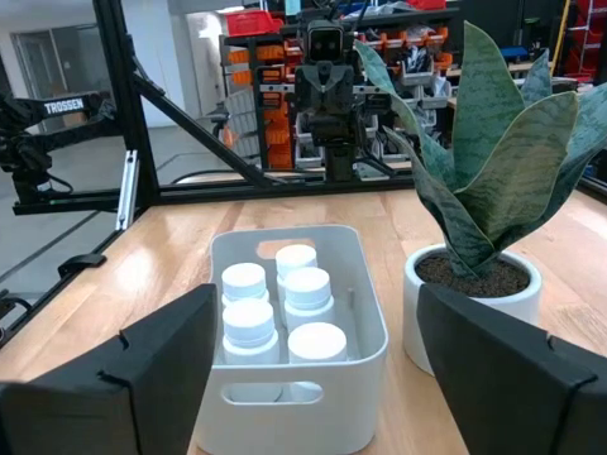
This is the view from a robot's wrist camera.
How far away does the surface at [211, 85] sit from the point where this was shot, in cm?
506.2 centimeters

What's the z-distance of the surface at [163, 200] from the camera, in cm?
74.7 centimeters

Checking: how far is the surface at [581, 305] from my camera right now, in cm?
39.1 centimeters

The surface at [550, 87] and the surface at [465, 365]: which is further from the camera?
the surface at [550, 87]

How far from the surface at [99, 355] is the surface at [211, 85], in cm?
543.4 centimeters

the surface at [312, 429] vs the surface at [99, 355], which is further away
the surface at [312, 429]

